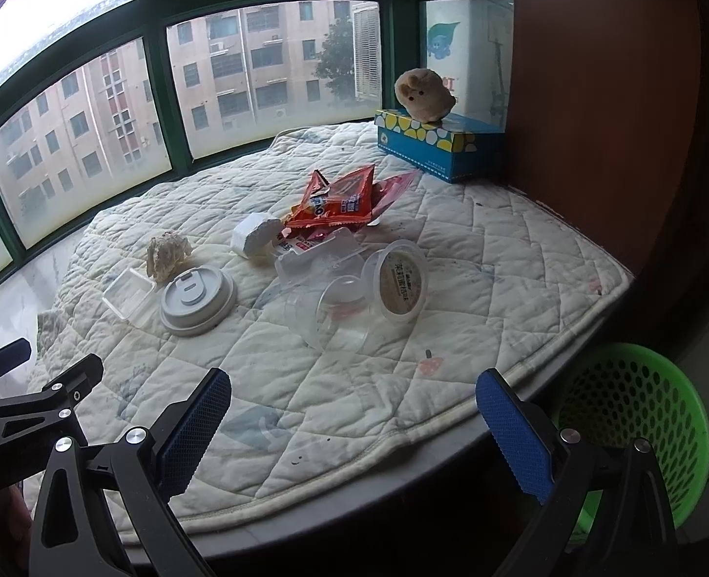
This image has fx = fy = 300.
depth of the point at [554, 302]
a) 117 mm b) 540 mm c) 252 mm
c) 252 mm
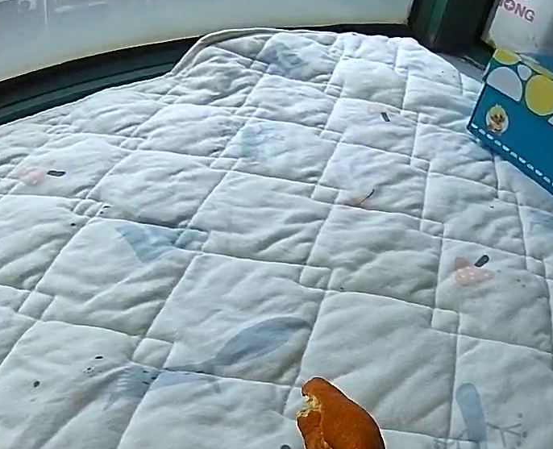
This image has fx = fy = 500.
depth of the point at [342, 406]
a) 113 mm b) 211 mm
a) 113 mm
